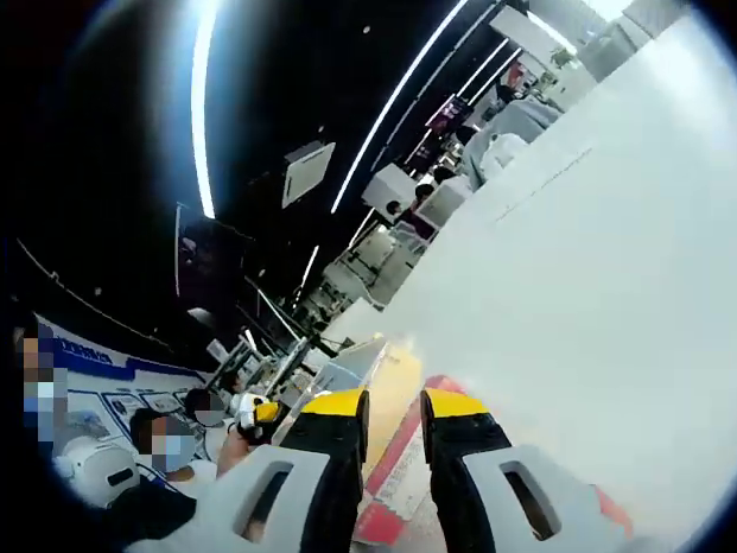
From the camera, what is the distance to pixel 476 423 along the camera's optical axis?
7.1cm

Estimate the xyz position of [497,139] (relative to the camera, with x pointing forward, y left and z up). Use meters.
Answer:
(0.971, -0.609, 0.676)

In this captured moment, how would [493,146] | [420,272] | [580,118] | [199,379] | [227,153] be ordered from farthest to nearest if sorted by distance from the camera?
[199,379], [227,153], [493,146], [420,272], [580,118]

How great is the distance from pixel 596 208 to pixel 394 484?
1.178 ft

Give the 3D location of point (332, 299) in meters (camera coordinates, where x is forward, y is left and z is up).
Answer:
(5.400, 0.772, -0.498)

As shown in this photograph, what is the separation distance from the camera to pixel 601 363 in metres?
0.098

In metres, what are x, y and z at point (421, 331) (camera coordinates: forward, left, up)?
(0.415, -0.091, -0.095)

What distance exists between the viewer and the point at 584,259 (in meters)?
0.171

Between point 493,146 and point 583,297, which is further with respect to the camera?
point 493,146

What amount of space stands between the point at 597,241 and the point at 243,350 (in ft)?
16.554

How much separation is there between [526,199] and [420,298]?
32.5 centimetres

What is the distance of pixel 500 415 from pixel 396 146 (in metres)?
5.932

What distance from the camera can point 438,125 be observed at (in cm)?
286.9

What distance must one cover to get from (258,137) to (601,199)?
302.8 centimetres

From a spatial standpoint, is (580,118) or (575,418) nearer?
(575,418)

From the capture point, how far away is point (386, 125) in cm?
433.0

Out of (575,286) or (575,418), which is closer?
(575,418)

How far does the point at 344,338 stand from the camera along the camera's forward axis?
2065 millimetres

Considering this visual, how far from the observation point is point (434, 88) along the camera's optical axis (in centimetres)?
409.7

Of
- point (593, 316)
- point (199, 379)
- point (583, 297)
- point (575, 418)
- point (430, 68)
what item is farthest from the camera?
point (199, 379)

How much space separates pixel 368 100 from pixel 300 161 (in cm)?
151.7

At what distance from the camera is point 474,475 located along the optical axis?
4.5cm

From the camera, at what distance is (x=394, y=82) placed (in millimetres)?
3258
